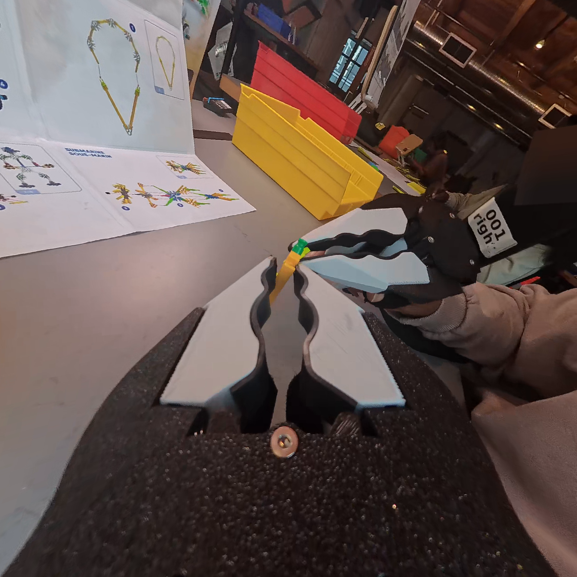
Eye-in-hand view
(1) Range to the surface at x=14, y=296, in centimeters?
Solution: Roughly 15.1 cm from the viewpoint.
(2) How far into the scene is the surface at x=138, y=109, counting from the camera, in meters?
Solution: About 0.308 m from the camera.
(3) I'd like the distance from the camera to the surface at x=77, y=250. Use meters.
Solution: I'd say 0.191 m.
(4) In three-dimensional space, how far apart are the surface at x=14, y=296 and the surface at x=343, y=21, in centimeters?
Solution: approx 626.2 cm
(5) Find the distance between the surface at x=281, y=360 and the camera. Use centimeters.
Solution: That's 21.6 cm.
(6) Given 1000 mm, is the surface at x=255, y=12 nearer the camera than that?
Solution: No.
